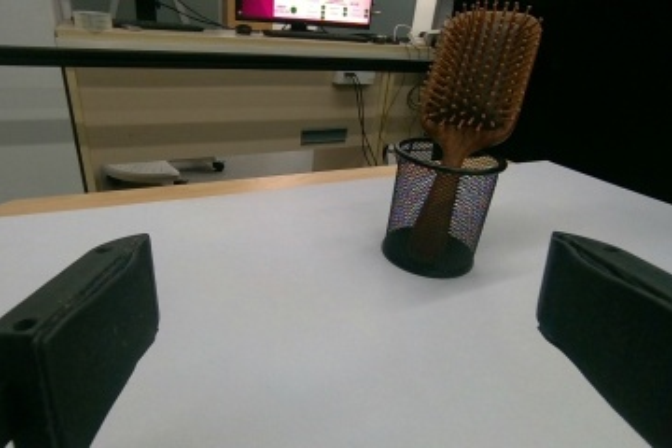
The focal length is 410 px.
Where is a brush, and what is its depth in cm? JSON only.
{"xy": [490, 36], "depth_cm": 33.5}
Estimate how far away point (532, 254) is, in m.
0.39
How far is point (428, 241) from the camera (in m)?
0.33
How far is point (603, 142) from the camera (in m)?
0.98
